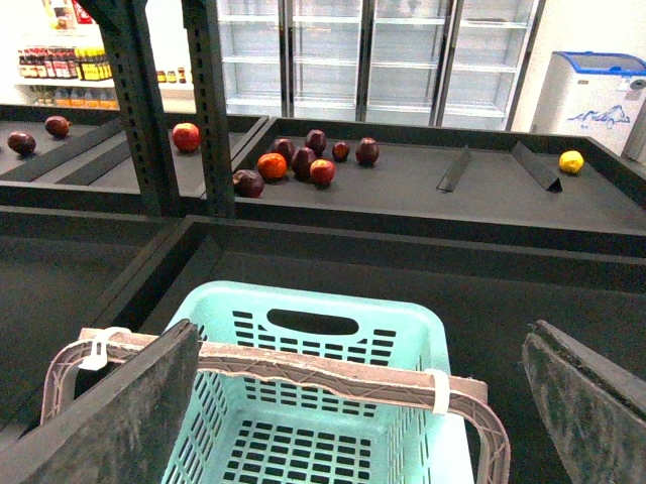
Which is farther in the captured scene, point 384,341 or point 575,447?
point 384,341

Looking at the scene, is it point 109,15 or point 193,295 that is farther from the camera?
point 109,15

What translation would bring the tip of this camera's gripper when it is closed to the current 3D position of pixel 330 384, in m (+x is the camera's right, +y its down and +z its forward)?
(-0.004, 0.059, 0.132)

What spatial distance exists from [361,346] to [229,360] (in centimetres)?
26.3

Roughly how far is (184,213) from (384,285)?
19.68 inches

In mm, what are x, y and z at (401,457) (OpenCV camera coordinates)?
(84, 225, 427)

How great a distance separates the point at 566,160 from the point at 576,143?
0.602 ft

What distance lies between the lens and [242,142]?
131.0cm

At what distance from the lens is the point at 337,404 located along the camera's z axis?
1.739 ft

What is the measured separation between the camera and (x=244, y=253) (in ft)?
2.868

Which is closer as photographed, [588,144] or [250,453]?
[250,453]

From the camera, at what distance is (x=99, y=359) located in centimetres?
28.6

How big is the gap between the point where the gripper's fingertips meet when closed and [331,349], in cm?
41.0

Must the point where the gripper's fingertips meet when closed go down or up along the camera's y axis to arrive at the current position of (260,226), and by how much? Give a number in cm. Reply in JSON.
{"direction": "up", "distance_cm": 6.4}

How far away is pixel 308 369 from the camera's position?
0.771ft

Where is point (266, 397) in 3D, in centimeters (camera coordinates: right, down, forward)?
(-7.5, 20.5, 54.6)

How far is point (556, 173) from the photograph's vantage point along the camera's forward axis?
133.3 cm

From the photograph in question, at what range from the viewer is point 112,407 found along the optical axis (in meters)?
0.068

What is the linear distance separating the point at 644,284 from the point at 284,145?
1.005 metres

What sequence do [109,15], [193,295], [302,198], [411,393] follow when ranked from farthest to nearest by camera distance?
[302,198] → [109,15] → [193,295] → [411,393]

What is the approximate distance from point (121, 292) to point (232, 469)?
339mm

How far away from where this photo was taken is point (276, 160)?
120.6 cm

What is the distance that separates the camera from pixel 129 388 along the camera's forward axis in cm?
7.2

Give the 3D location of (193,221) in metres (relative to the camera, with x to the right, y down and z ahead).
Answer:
(-0.273, -0.054, 0.850)

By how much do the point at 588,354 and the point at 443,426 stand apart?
0.870 feet

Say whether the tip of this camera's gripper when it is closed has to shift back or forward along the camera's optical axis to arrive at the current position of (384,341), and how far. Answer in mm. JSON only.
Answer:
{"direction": "forward", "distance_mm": 385}

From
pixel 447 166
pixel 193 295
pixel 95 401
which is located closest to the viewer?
pixel 95 401
